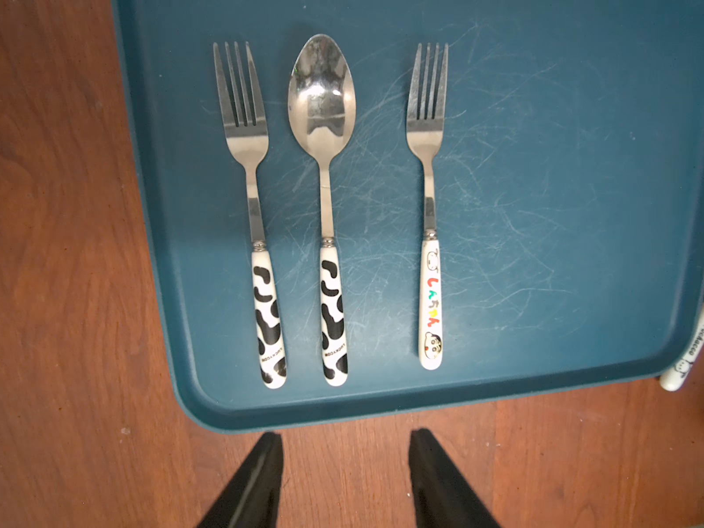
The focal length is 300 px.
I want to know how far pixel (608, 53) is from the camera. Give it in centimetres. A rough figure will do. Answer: About 19 centimetres.
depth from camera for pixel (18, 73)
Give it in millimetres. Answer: It's about 153 millimetres away.
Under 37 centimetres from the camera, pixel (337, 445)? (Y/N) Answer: Y
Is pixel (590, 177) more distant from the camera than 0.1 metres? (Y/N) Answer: Y
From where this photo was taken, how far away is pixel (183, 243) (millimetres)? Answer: Estimated at 174 millimetres.
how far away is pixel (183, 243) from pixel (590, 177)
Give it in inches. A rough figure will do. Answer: Somewhere around 10 inches.
